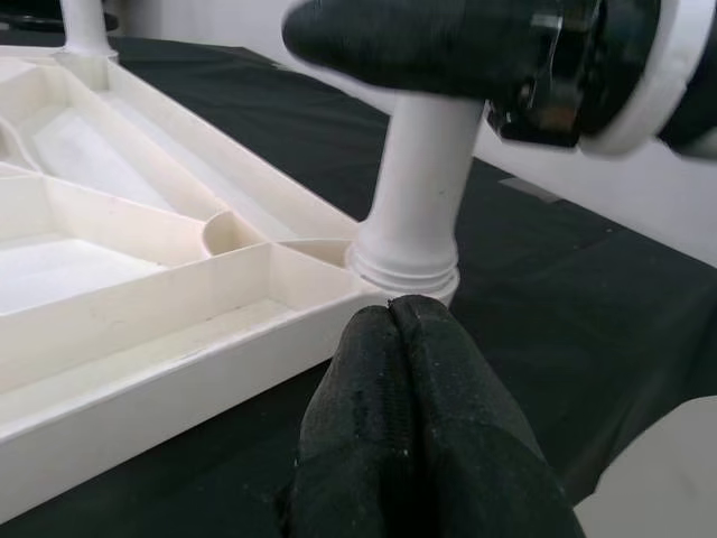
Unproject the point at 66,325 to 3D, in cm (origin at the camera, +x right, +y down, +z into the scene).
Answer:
(-11.4, 2.2, 17.8)

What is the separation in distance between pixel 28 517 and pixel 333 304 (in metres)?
0.124

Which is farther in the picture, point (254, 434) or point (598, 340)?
point (598, 340)

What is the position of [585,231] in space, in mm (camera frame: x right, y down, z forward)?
(207, -34, 419)

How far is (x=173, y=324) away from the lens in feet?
0.683

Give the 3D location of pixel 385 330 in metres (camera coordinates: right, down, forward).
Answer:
(0.005, 0.011, 0.081)

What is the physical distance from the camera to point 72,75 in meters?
0.435

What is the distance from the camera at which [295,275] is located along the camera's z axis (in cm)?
22.9

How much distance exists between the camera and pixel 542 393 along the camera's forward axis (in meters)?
0.229

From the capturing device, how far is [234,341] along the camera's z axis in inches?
6.70

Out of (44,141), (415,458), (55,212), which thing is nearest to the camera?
(415,458)

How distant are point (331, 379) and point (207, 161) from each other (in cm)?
32.7

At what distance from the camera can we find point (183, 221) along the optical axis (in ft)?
0.781

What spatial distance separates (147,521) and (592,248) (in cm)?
37.5

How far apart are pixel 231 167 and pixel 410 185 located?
0.188 metres

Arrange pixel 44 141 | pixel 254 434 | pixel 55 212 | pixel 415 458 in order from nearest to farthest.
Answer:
pixel 415 458 → pixel 254 434 → pixel 55 212 → pixel 44 141

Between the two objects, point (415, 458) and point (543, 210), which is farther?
point (543, 210)

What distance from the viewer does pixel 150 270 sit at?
0.243 meters

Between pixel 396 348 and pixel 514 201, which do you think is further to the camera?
pixel 514 201

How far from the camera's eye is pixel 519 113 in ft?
0.471

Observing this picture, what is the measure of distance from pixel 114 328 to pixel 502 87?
0.175 m

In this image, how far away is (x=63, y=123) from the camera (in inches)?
15.78
